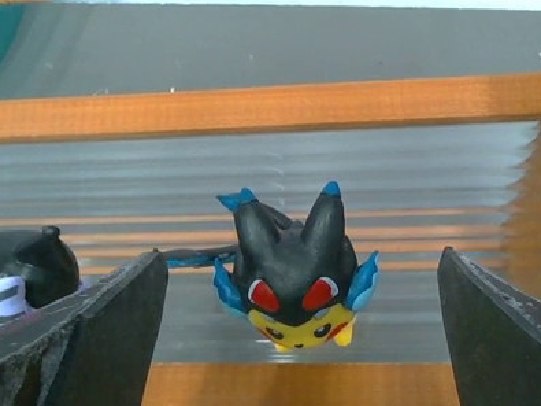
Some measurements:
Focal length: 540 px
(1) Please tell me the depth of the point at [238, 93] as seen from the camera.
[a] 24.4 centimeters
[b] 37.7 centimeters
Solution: [a]
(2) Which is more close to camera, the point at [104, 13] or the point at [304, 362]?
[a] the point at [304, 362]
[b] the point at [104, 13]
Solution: [a]
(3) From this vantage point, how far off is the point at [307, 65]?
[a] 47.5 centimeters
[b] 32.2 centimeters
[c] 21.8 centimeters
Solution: [a]
